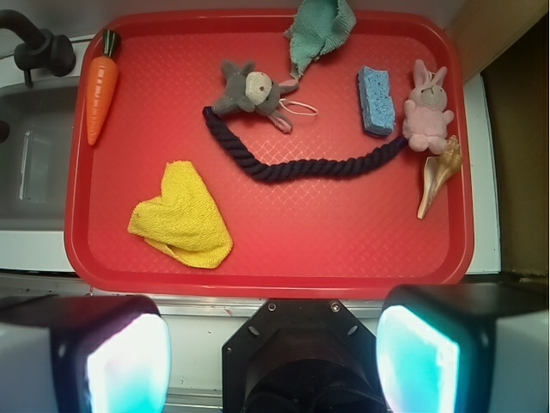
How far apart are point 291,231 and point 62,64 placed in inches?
12.68

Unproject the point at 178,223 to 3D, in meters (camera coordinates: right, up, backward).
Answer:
(-0.082, -0.012, -0.279)

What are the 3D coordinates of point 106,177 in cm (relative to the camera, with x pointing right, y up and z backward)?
(-16.8, 3.6, -30.1)

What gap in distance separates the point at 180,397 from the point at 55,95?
0.371m

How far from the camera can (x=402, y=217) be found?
0.961ft

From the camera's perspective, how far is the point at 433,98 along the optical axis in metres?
0.279

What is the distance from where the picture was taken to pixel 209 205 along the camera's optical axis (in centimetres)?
28.4

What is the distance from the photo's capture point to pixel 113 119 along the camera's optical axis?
1.005 ft

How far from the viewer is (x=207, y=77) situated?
30.9cm

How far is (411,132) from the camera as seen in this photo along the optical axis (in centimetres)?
28.1

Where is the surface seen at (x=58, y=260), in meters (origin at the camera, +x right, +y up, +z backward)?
(-0.228, -0.055, -0.304)

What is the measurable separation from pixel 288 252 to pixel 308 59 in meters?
0.206

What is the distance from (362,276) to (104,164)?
11.75 inches

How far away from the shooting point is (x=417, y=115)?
0.280 metres

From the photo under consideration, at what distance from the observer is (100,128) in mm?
300

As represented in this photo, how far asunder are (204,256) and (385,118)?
0.763 feet

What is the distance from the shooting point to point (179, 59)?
0.311m

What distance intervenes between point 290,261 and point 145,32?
30.3 centimetres
